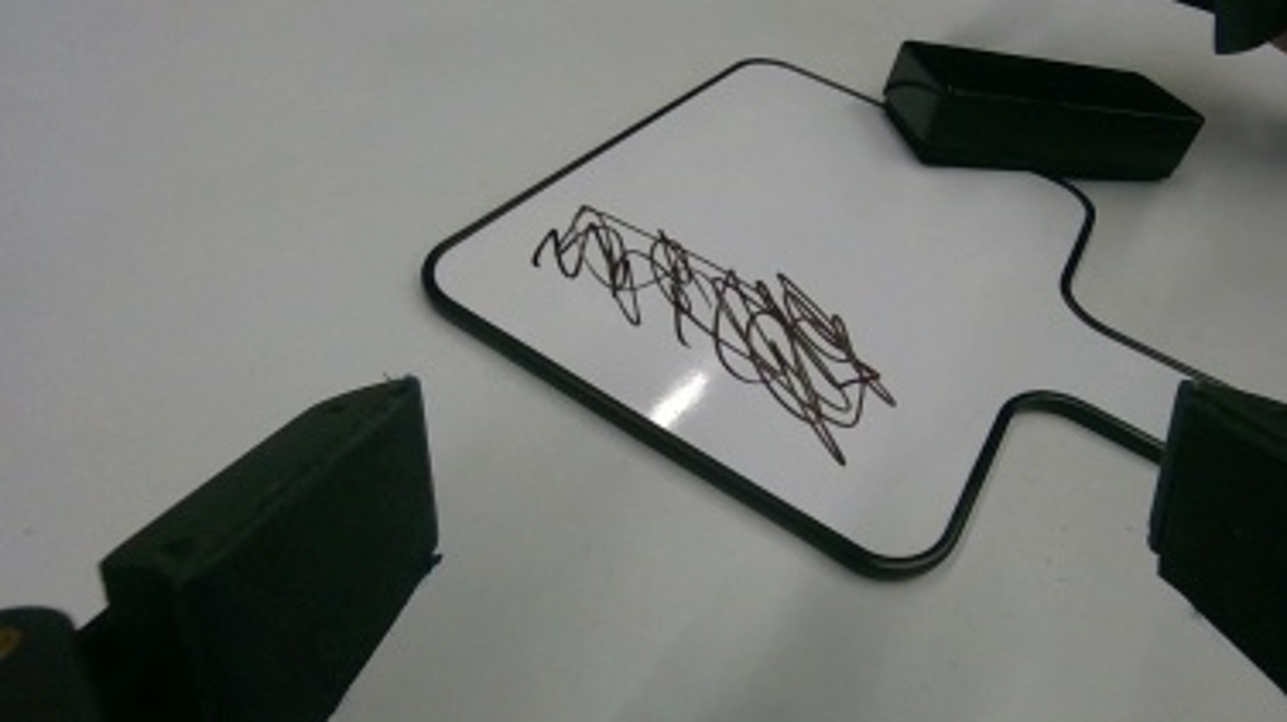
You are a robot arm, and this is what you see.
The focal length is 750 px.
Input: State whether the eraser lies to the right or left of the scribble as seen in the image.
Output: right
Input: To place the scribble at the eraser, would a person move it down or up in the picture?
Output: up
